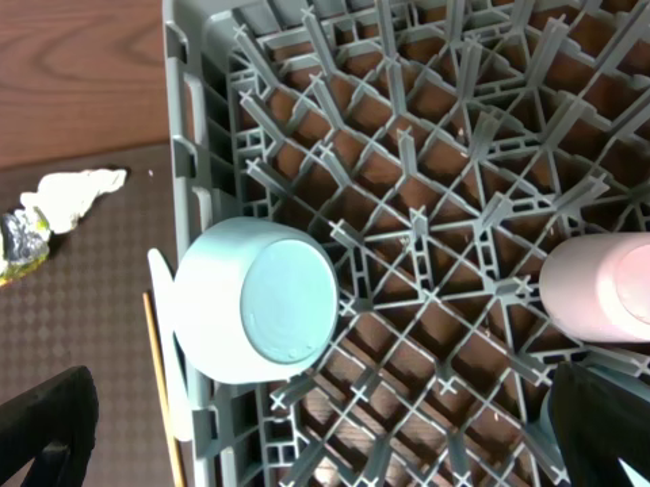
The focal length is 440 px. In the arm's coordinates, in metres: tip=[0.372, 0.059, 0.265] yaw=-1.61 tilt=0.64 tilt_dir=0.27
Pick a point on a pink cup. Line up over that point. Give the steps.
Pink cup: at (630, 284)
Going straight down, the gripper lands at: (402, 343)
Gap right in the image: about 0.126 m
Gap up in the image: about 0.036 m
Image right, in the arm's axes = (cos(yaw), sin(yaw)) = (cos(-1.61), sin(-1.61)) = (-0.039, -0.999)
Image up, in the arm's axes = (-sin(yaw), cos(yaw)) = (0.999, -0.039)
Move = gap right * image right + gap up * image up = 0.126 * (-0.039, -0.999) + 0.036 * (0.999, -0.039) = (0.031, -0.127) m
Target = tip + move = (0.372, 0.059) + (0.031, -0.127) = (0.403, -0.068) m
Length of the move = sqrt(0.031^2 + (-0.127)^2) = 0.131 m
Lined up before the move (within 0.02 m)? 0.131 >= 0.02, so no
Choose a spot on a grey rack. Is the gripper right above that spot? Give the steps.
Grey rack: at (452, 133)
Going straight down, the gripper lands at: (402, 343)
Gap right in the image: about 0.045 m
Gap up in the image: about 0.170 m
Image right, in the arm's axes = (cos(yaw), sin(yaw)) = (cos(-1.61), sin(-1.61)) = (-0.039, -0.999)
Image up, in the arm's axes = (-sin(yaw), cos(yaw)) = (0.999, -0.039)
Move = gap right * image right + gap up * image up = 0.045 * (-0.039, -0.999) + 0.170 * (0.999, -0.039) = (0.168, -0.052) m
Target = tip + move = (0.372, 0.059) + (0.168, -0.052) = (0.540, 0.007) m
Length of the move = sqrt(0.168^2 + (-0.052)^2) = 0.176 m
Lined up (within 0.02 m)? 0.176 >= 0.02, so no
